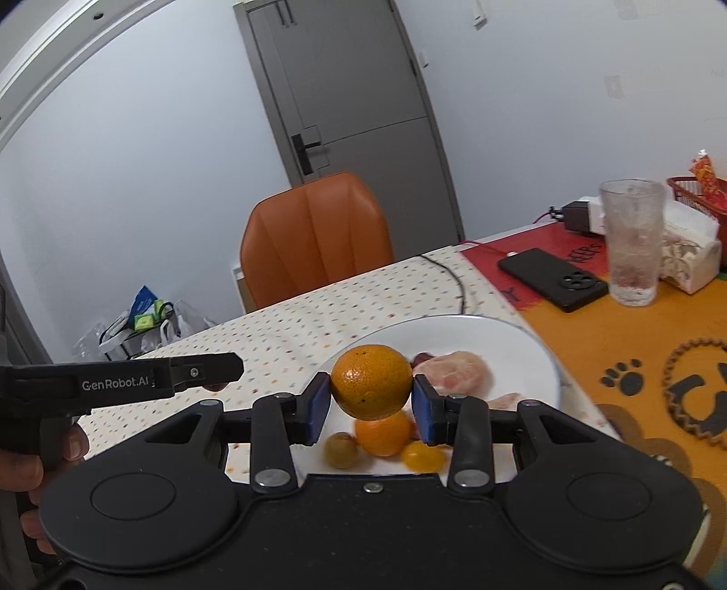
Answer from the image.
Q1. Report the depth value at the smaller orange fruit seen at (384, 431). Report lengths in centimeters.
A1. 22.3

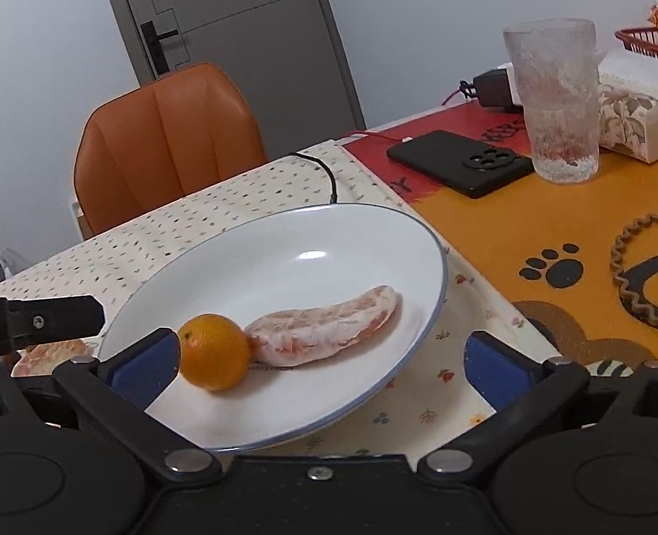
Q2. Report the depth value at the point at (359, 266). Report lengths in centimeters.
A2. 28.7

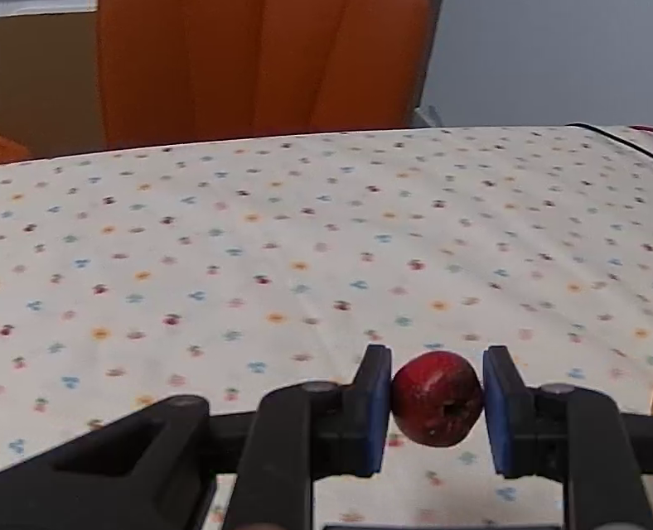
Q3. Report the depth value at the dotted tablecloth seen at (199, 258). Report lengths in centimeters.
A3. 34.8

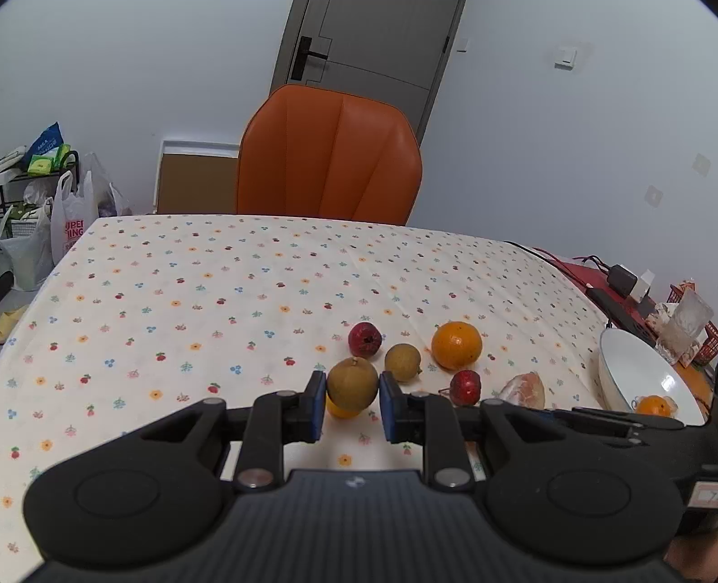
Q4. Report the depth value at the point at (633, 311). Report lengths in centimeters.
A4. 54.0

